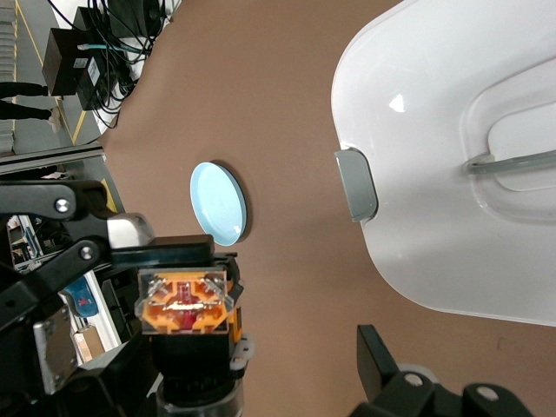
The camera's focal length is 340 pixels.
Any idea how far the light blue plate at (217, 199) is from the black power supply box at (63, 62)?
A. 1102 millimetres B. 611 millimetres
B
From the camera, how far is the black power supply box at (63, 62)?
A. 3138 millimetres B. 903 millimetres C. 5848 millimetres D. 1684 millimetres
B
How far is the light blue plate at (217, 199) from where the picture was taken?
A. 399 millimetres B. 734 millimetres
B
